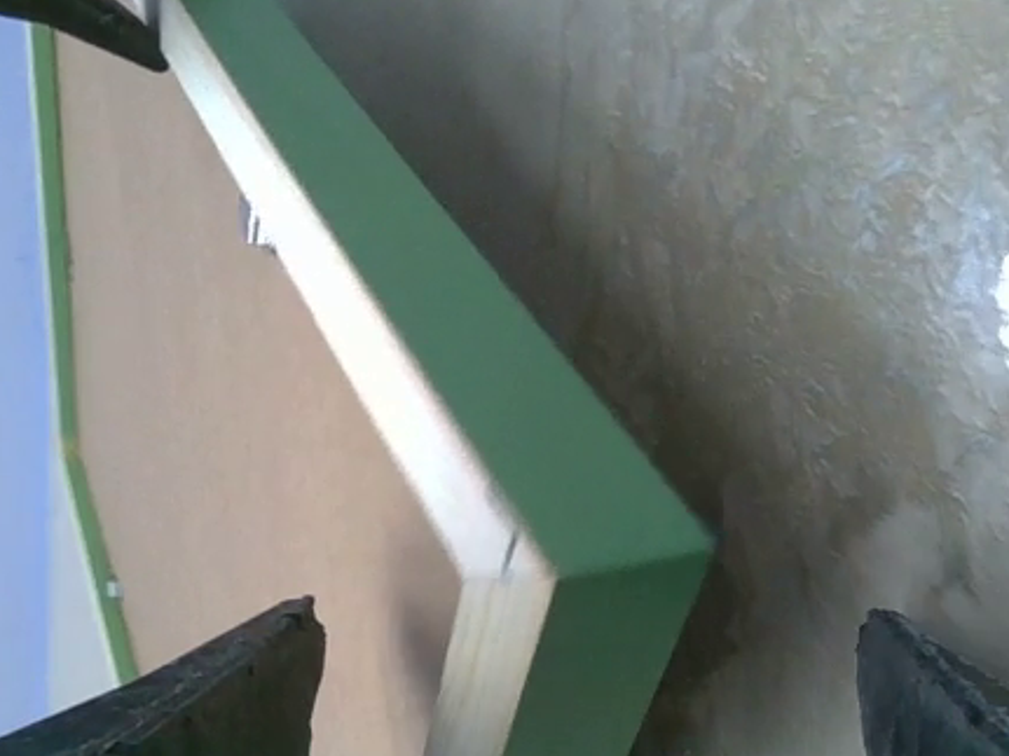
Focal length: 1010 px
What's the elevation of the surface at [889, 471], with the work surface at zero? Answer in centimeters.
0.0
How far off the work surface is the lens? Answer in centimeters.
13.6
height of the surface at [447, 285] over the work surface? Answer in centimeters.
6.6
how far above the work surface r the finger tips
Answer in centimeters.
4.2
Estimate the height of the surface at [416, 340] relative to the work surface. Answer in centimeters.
7.5
